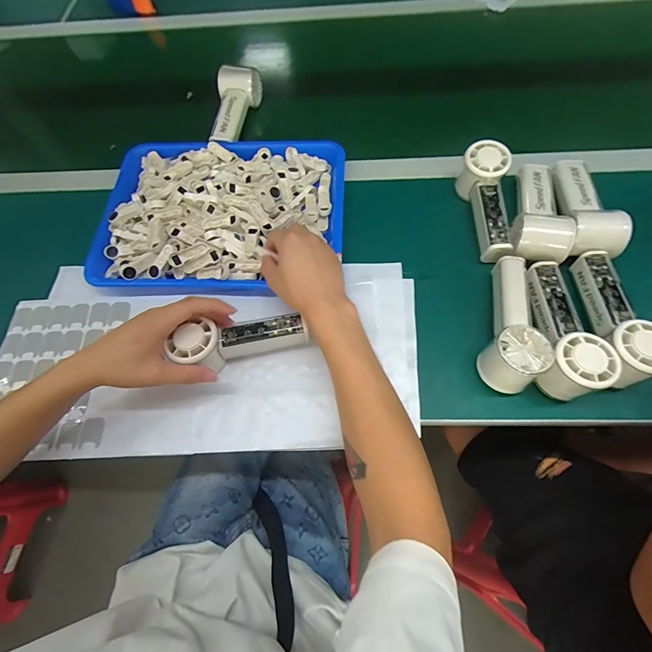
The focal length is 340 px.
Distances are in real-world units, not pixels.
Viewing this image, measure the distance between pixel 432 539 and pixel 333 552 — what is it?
0.808ft

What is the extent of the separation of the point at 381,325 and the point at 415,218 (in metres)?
0.170

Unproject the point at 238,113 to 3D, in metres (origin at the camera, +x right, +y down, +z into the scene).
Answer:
(-0.142, -0.346, 0.550)

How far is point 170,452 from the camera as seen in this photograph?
1.223 feet

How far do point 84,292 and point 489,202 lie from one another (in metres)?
0.544

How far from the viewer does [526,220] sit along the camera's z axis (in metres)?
0.403

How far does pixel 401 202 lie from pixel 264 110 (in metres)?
0.340

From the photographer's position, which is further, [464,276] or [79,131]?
[79,131]

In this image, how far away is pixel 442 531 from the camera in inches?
10.58

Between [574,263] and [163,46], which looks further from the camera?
[163,46]

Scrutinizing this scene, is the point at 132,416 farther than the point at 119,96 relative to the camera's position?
No

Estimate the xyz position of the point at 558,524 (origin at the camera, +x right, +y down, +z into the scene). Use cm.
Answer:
(32.3, 27.6, 47.0)

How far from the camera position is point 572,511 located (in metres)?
0.462

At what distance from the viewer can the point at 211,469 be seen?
18.54 inches

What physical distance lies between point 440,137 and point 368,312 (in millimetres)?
604

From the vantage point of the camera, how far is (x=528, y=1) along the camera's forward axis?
65.5 cm

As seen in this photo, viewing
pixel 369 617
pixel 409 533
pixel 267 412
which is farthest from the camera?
pixel 267 412

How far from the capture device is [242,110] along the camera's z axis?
554mm

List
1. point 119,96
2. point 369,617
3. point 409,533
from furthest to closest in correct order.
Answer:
point 119,96 → point 409,533 → point 369,617

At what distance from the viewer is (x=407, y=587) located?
0.734 ft

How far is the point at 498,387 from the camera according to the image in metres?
0.373

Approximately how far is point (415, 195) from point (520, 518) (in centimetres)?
49.9

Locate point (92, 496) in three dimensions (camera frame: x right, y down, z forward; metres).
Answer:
(-0.766, 0.560, 1.113)
